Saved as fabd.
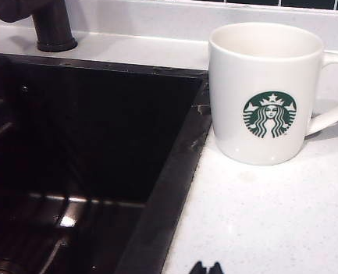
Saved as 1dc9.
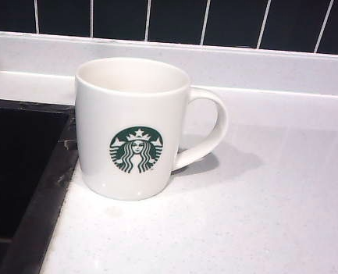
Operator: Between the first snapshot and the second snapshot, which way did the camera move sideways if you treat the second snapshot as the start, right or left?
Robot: Left.
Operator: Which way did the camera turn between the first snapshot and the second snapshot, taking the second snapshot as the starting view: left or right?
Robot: Left.
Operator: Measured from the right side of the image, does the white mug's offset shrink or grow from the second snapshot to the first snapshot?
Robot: Shrink.
